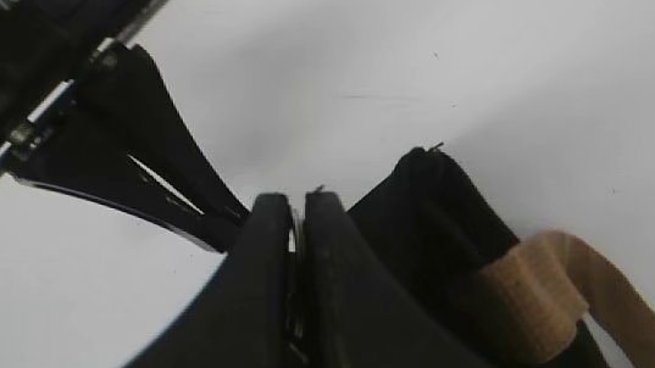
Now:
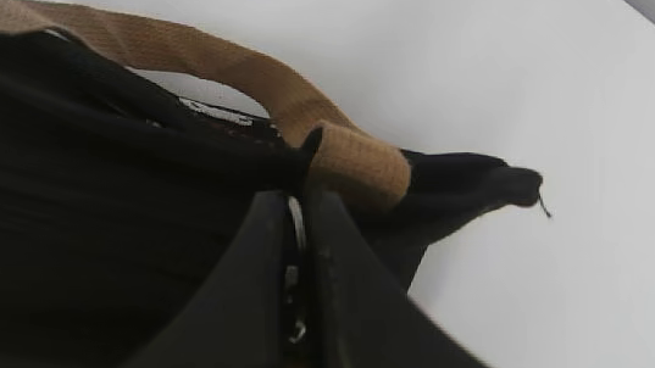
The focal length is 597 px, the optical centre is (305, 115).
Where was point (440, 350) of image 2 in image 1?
on the gripper
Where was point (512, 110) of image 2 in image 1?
out of view
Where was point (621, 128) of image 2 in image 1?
out of view
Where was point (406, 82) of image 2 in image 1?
out of view
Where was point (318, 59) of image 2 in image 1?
out of view
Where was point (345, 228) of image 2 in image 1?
on the gripper
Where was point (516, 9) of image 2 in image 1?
out of view
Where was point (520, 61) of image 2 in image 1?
out of view
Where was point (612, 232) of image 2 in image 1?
out of view
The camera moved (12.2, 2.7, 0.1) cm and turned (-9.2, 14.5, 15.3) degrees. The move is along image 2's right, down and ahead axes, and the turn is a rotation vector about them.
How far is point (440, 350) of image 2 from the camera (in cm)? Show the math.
Match in image 1: it moves with the camera, so can't triangulate
Estimated depth ≈ 6.9 cm
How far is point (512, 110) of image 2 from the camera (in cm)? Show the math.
Match in image 1: out of view, so can't triangulate
Estimated depth ≈ 34.2 cm
